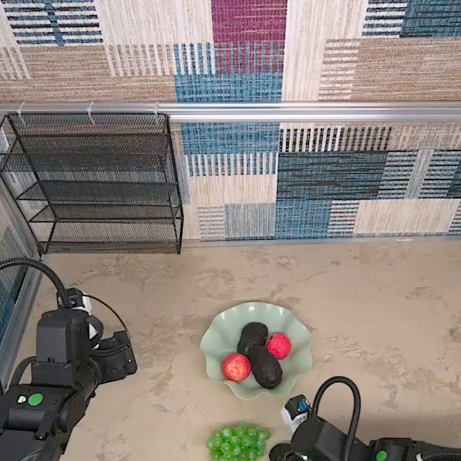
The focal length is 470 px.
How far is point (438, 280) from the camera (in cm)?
114.8
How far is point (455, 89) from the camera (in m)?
0.958
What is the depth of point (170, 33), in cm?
85.6
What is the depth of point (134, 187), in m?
1.144
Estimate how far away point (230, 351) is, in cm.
100.8
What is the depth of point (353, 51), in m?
0.896
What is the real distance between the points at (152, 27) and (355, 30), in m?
0.368
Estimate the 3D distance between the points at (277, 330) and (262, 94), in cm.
49.0
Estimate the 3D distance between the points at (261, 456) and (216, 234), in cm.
60.5
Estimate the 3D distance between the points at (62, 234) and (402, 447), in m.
0.979
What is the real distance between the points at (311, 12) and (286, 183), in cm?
38.7
